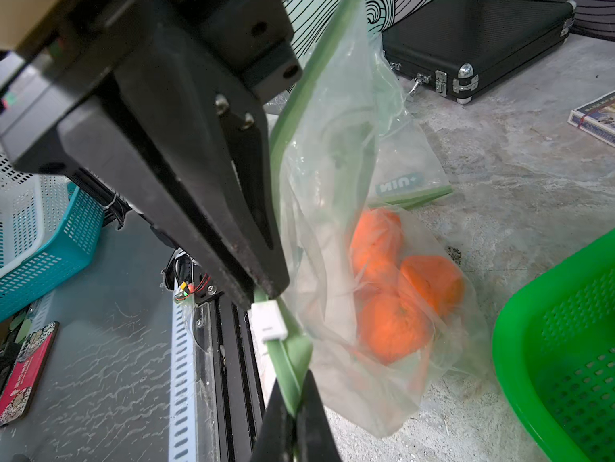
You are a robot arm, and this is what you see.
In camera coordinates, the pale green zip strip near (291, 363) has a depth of 0.087 m.
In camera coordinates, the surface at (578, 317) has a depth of 0.252 m.
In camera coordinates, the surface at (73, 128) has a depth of 0.071 m.
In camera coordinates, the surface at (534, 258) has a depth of 0.325 m.
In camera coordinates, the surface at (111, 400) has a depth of 0.390 m.
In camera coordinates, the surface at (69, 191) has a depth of 0.666 m.
